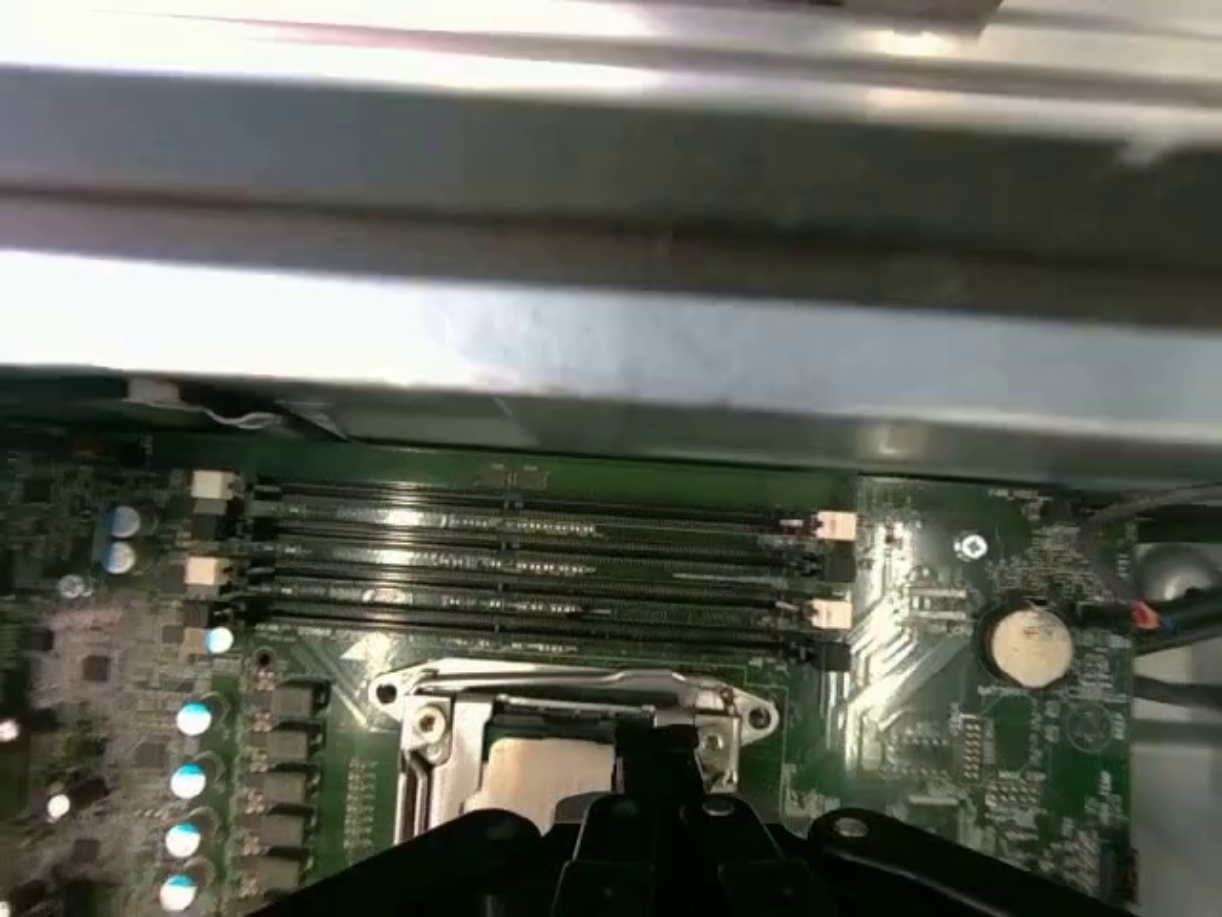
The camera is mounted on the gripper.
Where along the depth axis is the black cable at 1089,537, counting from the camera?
It's 19.3 centimetres away.
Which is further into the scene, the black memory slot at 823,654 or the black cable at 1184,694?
It would be the black cable.
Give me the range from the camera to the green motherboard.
18.8 centimetres from the camera.
